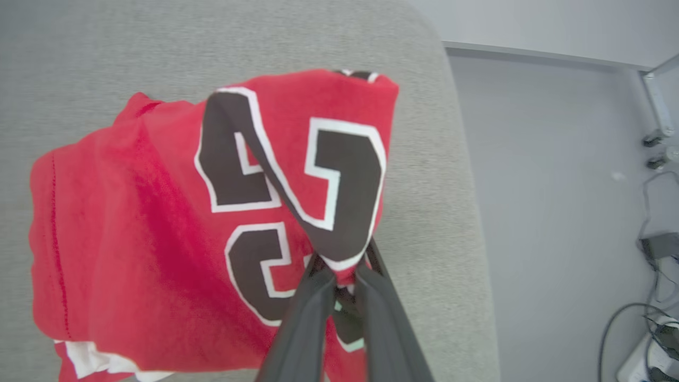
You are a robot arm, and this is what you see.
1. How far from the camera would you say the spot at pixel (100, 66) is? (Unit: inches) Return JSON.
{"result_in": 9.0}
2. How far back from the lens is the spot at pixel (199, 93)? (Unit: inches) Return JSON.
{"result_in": 8.7}
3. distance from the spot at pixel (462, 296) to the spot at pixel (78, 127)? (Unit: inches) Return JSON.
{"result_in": 13.5}
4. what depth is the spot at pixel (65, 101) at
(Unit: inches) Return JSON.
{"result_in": 8.5}
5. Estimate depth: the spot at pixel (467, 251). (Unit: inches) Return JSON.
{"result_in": 7.9}
